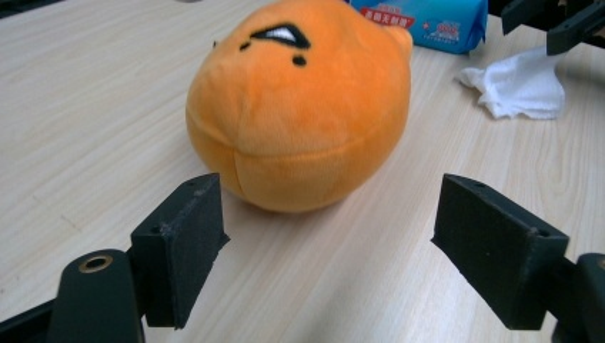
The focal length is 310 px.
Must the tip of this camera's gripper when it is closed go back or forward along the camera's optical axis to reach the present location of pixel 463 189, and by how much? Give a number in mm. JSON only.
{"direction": "back", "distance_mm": 27}

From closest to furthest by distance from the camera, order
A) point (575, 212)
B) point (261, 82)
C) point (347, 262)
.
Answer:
1. point (261, 82)
2. point (347, 262)
3. point (575, 212)

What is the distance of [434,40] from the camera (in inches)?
13.81

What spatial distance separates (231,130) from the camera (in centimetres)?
13.3

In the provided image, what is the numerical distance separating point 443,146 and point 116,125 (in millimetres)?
263

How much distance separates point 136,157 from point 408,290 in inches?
7.90

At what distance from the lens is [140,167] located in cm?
21.5

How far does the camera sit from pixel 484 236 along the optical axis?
0.078 metres

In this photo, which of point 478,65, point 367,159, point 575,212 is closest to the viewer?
point 367,159

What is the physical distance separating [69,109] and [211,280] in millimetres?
193

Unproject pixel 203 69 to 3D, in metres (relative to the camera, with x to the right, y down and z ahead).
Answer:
(-0.046, -0.047, 0.142)

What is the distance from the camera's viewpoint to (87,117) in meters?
0.243

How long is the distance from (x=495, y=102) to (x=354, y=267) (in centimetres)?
21.6

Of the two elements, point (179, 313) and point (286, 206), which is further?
point (286, 206)

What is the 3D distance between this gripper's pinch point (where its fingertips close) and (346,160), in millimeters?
32

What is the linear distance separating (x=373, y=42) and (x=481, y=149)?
0.157 meters

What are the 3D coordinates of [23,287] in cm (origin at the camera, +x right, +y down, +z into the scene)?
(-14.5, 6.0, 15.9)

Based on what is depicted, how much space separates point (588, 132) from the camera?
0.938 ft

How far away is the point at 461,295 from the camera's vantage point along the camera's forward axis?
177 millimetres

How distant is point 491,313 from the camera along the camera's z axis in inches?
6.75

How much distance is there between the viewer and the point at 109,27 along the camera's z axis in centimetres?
33.2

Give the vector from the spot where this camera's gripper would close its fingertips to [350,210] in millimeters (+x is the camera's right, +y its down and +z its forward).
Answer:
(22, 19, 94)

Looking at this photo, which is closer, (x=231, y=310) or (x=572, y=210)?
(x=231, y=310)

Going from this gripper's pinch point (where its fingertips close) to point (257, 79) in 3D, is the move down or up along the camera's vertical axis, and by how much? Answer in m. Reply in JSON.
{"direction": "up", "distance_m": 0.046}

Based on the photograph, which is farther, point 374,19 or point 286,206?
point 374,19

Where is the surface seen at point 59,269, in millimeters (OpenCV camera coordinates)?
(-132, 53, 167)

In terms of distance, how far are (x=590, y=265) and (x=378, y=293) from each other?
12.4cm
